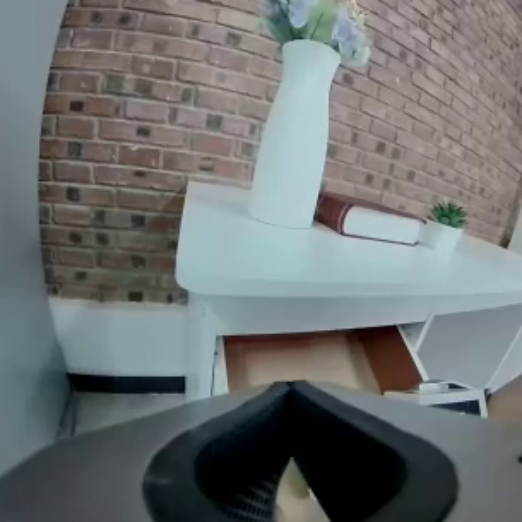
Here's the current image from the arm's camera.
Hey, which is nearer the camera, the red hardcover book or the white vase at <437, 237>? red hardcover book
